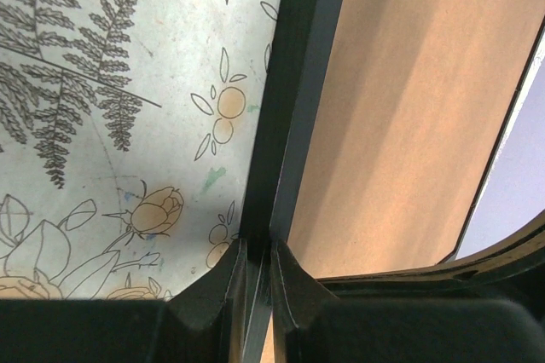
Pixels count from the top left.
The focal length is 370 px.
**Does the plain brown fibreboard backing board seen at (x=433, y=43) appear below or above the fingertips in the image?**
In the image, the plain brown fibreboard backing board seen at (x=433, y=43) is above the fingertips.

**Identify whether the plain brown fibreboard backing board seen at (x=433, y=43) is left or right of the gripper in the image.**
Right, judging by the image.

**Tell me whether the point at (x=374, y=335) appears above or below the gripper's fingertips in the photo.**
In the photo, the point at (x=374, y=335) is below the gripper's fingertips.

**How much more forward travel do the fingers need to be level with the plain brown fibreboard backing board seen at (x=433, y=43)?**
Around 134 millimeters to go.

